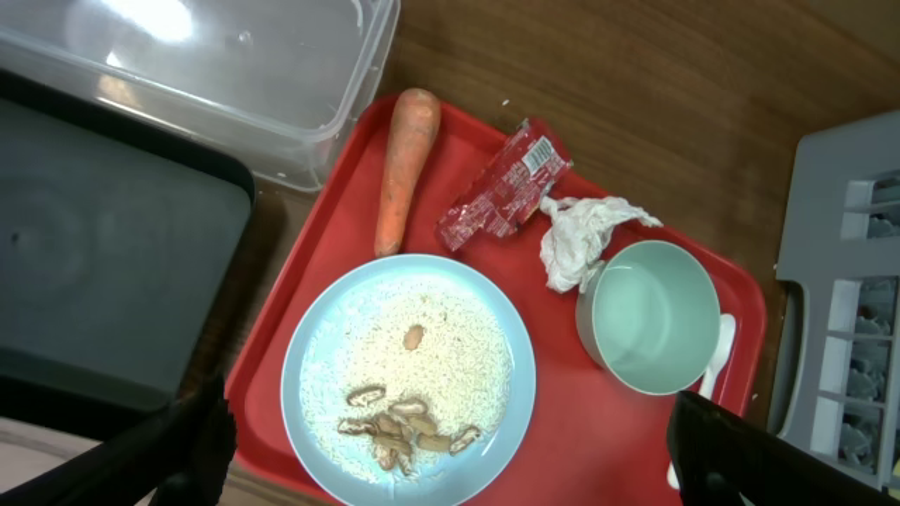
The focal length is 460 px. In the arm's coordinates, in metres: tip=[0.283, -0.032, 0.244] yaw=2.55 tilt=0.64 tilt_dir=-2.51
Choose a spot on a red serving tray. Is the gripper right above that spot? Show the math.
Red serving tray: pixel (592, 457)
Where the gripper would land: (364, 345)
Error right in the picture ≈ 0.190 m
Error up in the picture ≈ -0.093 m
Picture right, in the arm's axes = (cos(yaw), sin(yaw)) = (cos(2.55), sin(2.55)) = (-0.830, 0.558)
Picture up, in the arm's axes = (-sin(yaw), cos(yaw)) = (-0.558, -0.830)
Move = error right × picture right + error up × picture up = 0.190 × (-0.830, 0.558) + (-0.093) × (-0.558, -0.830) = (-0.106, 0.183) m
Target = tip + move = (0.283, -0.032) + (-0.106, 0.183) = (0.177, 0.151) m
Length of the move = √((-0.106)² + 0.183²) = 0.211 m
Lined up (within 0.02 m)? 0.211 ≥ 0.02, so no
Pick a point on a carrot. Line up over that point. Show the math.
Carrot: pixel (416, 110)
Where the gripper would land: (364, 345)
Error right in the picture ≈ 0.028 m
Error up in the picture ≈ 0.170 m
Picture right, in the arm's axes = (cos(yaw), sin(yaw)) = (cos(2.55), sin(2.55)) = (-0.830, 0.558)
Picture up, in the arm's axes = (-sin(yaw), cos(yaw)) = (-0.558, -0.830)
Move = error right × picture right + error up × picture up = 0.028 × (-0.830, 0.558) + 0.170 × (-0.558, -0.830) = (-0.118, -0.125) m
Target = tip + move = (0.283, -0.032) + (-0.118, -0.125) = (0.165, -0.157) m
Length of the move = √((-0.118)² + (-0.125)²) = 0.172 m
Lined up before the move (within 0.02 m)? 0.172 ≥ 0.02, so no
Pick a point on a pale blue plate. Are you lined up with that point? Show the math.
Pale blue plate: pixel (467, 471)
Where the gripper would land: (364, 345)
Error right in the picture ≈ 0.079 m
Error up in the picture ≈ -0.094 m
Picture right, in the arm's axes = (cos(yaw), sin(yaw)) = (cos(2.55), sin(2.55)) = (-0.830, 0.558)
Picture up, in the arm's axes = (-sin(yaw), cos(yaw)) = (-0.558, -0.830)
Move = error right × picture right + error up × picture up = 0.079 × (-0.830, 0.558) + (-0.094) × (-0.558, -0.830) = (-0.013, 0.122) m
Target = tip + move = (0.283, -0.032) + (-0.013, 0.122) = (0.270, 0.090) m
Length of the move = √((-0.013)² + 0.122²) = 0.123 m
Lined up (within 0.02 m)? 0.123 ≥ 0.02, so no
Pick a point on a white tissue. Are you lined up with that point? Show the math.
White tissue: pixel (585, 218)
Where the gripper would land: (364, 345)
Error right in the picture ≈ 0.169 m
Error up in the picture ≈ 0.100 m
Picture right, in the arm's axes = (cos(yaw), sin(yaw)) = (cos(2.55), sin(2.55)) = (-0.830, 0.558)
Picture up, in the arm's axes = (-sin(yaw), cos(yaw)) = (-0.558, -0.830)
Move = error right × picture right + error up × picture up = 0.169 × (-0.830, 0.558) + 0.100 × (-0.558, -0.830) = (-0.196, 0.011) m
Target = tip + move = (0.283, -0.032) + (-0.196, 0.011) = (0.087, -0.021) m
Length of the move = √((-0.196)² + 0.011²) = 0.196 m
Lined up (within 0.02 m)? 0.196 ≥ 0.02, so no
